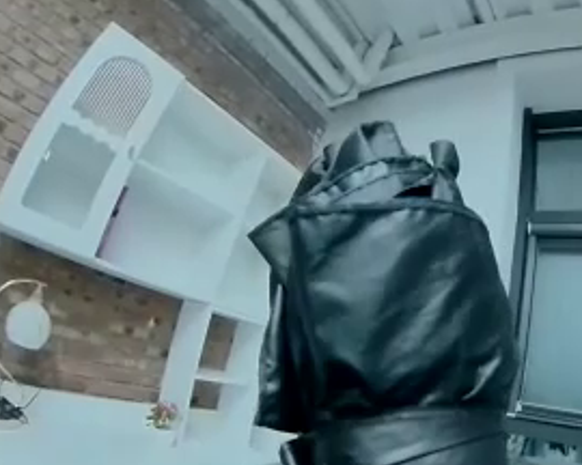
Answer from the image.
The range from the camera to the surface at [246, 143] is 1.42 m.
From where the picture was taken, the surface at [365, 252] is about 0.09 m away.
The range from the camera to the surface at [274, 168] is 1.51 m.
The surface at [492, 100] is at a depth of 1.35 m.
In this image, the depth of the surface at [272, 11] is roughly 1.53 m.
From the viewpoint of this photo, the surface at [251, 162] is 1.45 m away.
The surface at [287, 190] is at a depth of 1.67 m.
